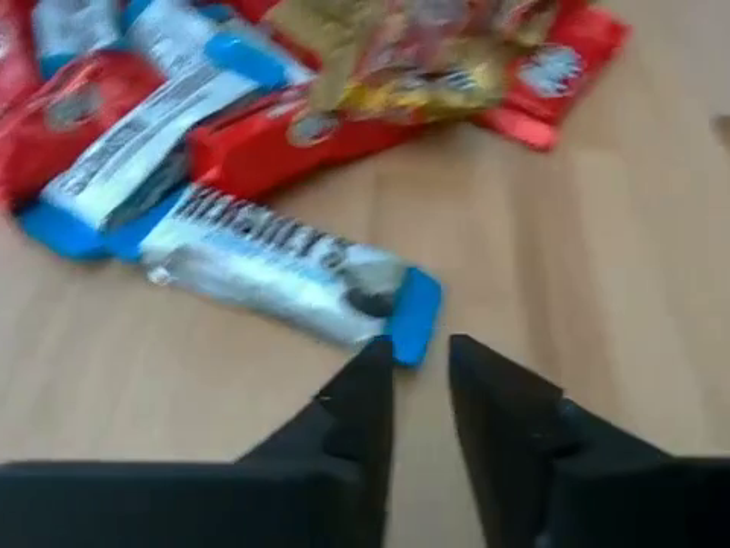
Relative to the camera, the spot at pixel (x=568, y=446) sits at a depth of 6.0 cm.
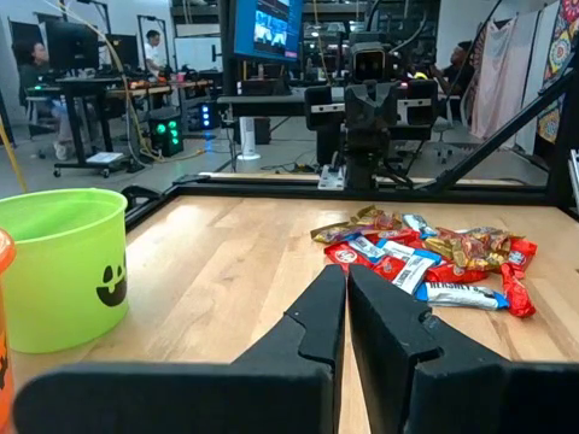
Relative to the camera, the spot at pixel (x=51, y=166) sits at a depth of 447.3 cm.
